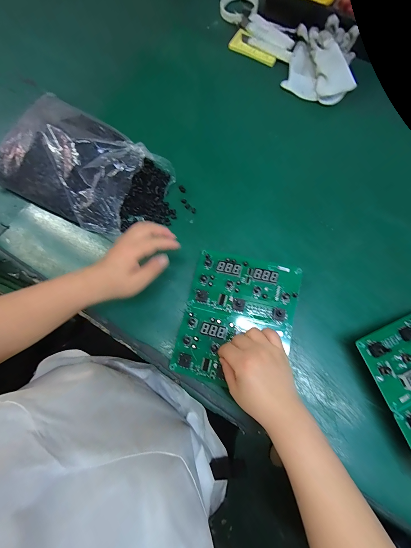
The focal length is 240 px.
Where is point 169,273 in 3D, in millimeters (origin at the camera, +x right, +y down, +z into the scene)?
(-62, -1, 413)

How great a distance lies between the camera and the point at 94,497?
0.548 feet

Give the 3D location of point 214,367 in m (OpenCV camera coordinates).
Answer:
(0.013, 0.138, 0.351)

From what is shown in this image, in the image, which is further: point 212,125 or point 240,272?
point 212,125

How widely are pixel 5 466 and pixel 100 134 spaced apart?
456 millimetres

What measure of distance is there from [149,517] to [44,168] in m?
0.472

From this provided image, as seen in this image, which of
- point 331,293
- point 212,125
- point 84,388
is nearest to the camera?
point 84,388

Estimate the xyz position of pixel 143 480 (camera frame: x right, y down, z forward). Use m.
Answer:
(-0.049, 0.165, 0.190)

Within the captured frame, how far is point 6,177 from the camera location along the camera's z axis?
0.418 meters

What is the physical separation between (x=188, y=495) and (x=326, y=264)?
372 millimetres

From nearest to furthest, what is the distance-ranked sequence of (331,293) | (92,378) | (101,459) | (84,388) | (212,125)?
(101,459), (84,388), (92,378), (331,293), (212,125)

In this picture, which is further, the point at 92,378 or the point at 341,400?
the point at 341,400

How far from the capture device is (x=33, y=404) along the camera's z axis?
0.205 metres

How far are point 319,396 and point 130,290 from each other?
0.322m

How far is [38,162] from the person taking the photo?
1.284ft

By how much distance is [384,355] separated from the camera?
34.8 centimetres

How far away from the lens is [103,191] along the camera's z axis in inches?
14.59

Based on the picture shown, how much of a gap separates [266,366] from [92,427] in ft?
0.608

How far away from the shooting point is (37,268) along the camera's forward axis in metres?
0.414

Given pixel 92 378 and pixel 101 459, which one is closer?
pixel 101 459

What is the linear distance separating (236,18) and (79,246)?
635mm

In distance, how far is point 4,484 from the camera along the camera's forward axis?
0.152 meters

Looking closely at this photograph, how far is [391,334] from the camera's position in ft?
1.189
